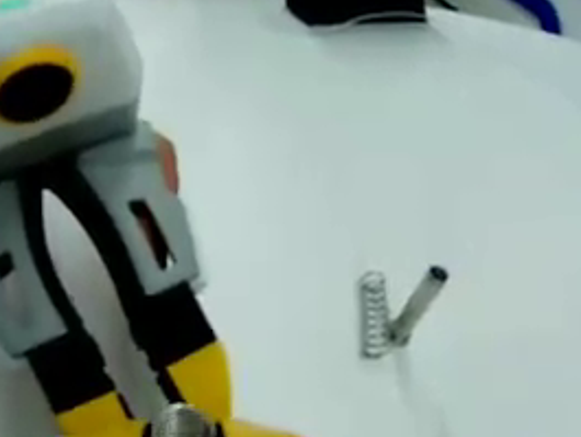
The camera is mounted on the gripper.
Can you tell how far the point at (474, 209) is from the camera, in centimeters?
Around 35 cm.
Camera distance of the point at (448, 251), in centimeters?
Around 32 cm.
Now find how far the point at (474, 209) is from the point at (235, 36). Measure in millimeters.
Around 330 mm.
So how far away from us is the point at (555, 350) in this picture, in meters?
Around 0.27 m.
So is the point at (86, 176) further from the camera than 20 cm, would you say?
No.
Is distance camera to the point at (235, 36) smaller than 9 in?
No.
